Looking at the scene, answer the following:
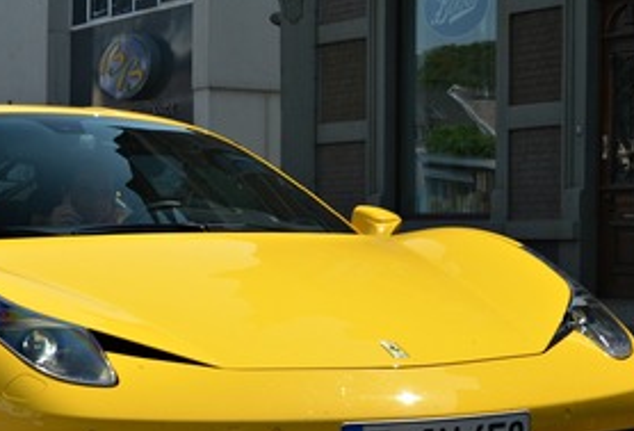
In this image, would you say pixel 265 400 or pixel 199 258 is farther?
pixel 199 258

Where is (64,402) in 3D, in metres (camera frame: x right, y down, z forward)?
(-0.54, 0.40, 4.14)

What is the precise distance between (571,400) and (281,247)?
1.03m

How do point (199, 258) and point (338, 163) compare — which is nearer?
point (199, 258)

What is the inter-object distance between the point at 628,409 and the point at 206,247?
117 cm

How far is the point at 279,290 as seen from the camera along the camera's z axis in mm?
4789

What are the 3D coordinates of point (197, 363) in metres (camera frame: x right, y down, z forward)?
(-0.27, 0.33, 4.30)

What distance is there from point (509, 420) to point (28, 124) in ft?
6.77

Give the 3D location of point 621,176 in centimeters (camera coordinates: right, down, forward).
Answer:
(285, -36, 1836)

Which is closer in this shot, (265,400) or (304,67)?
(265,400)

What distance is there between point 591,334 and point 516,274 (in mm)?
389

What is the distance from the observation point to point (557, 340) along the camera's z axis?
15.9 ft

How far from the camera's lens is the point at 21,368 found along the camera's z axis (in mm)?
4205

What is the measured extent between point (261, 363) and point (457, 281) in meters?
1.02

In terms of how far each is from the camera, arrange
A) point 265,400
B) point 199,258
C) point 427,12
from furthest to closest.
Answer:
point 427,12, point 199,258, point 265,400

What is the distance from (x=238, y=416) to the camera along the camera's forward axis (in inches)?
165

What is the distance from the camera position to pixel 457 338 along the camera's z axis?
15.3 ft

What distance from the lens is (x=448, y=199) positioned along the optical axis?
21079 millimetres

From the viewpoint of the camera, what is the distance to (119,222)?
17.7 feet

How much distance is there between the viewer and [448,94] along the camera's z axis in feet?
68.7

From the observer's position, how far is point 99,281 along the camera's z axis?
467 cm

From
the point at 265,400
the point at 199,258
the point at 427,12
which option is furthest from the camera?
the point at 427,12

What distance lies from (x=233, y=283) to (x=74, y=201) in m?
0.82
